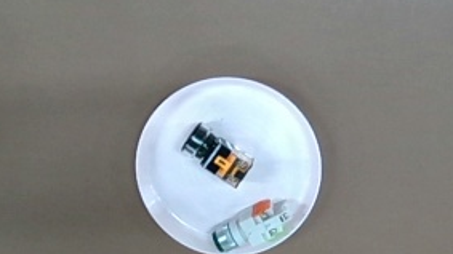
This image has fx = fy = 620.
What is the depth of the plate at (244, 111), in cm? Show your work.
Real size ≈ 18.4 cm
Edge pixels: (136, 166), (320, 166)
Size in pixels = 320 − 136 = 184 px
Depth = focal length × real size ÷ size in pixels = 620 × 18.4 ÷ 184 = 62.0 cm
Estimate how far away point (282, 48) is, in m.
0.601
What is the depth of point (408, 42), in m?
0.598
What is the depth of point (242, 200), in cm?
63.9
